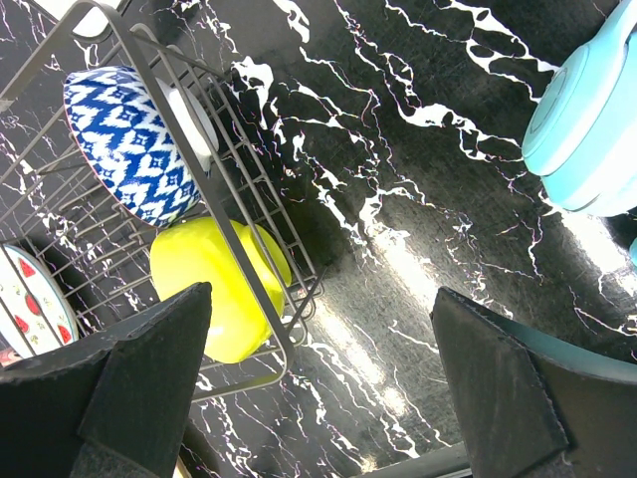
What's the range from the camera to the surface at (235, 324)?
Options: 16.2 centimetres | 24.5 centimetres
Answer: 24.5 centimetres
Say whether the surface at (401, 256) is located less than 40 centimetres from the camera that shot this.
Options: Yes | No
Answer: Yes
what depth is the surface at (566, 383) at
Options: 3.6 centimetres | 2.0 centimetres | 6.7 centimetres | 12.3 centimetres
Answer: 6.7 centimetres
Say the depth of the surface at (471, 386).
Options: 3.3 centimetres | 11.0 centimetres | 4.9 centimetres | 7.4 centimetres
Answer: 11.0 centimetres
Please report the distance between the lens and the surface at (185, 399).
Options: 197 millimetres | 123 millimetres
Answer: 123 millimetres
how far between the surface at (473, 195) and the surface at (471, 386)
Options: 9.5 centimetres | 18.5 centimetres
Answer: 18.5 centimetres
